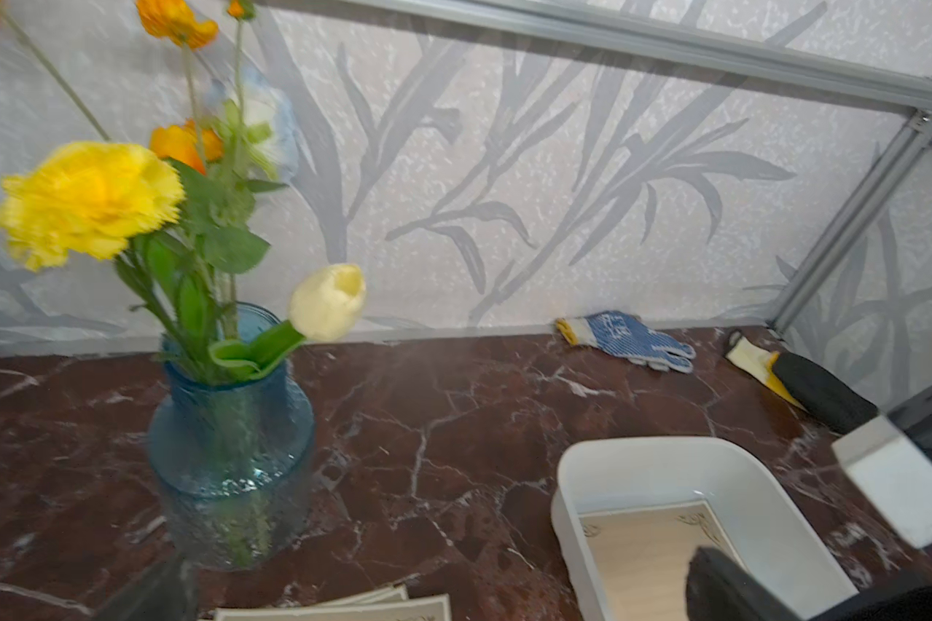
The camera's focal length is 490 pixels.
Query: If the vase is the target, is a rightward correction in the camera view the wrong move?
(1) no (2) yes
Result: (2)
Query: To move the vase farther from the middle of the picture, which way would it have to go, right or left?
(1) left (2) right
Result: (1)
